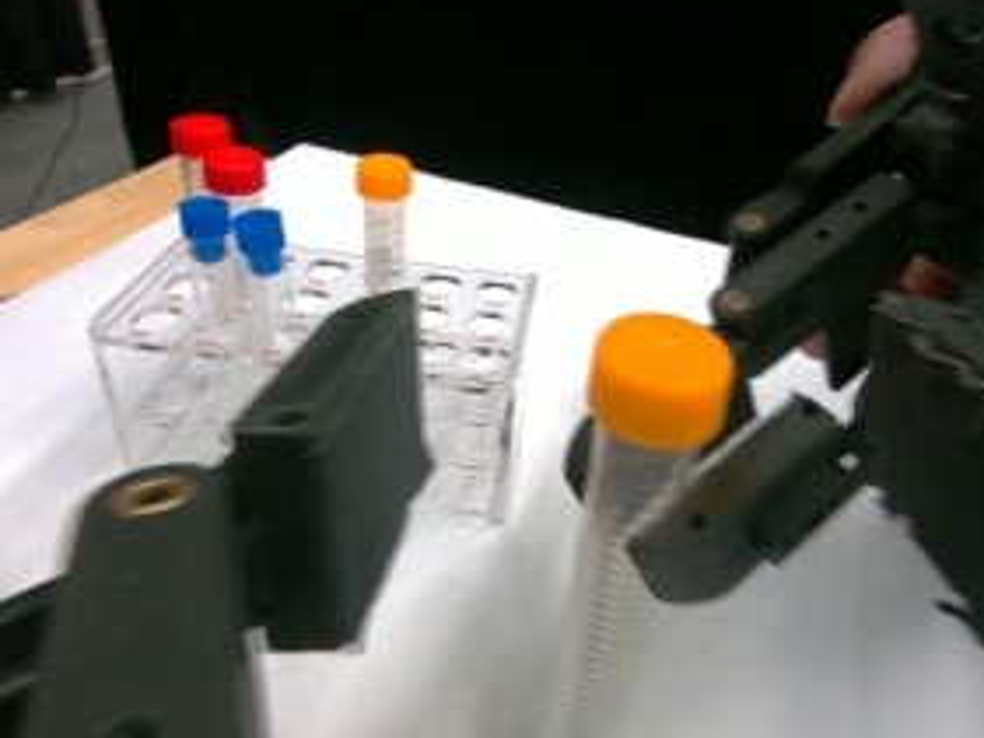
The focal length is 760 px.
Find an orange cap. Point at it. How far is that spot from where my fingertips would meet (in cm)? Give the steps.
Where the fingertips would meet: pixel (644, 363), depth ≈ 11.2 cm
Orange cap: pixel (663, 362), depth ≈ 11.1 cm
Forward = object depth - fingertip depth = 11.1 - 11.2 = -0.1 cm
Right of the fingertips ≈ 0.3 cm
Down from the fingertips ≈ 0.0 cm
Straight-line distance = √(forward² + right² + down²) = √((-0.1)² + 0.3² + 0.0²) = 0.3 cm
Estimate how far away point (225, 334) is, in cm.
28.0
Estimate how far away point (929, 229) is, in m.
0.164
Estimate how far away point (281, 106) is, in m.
1.393
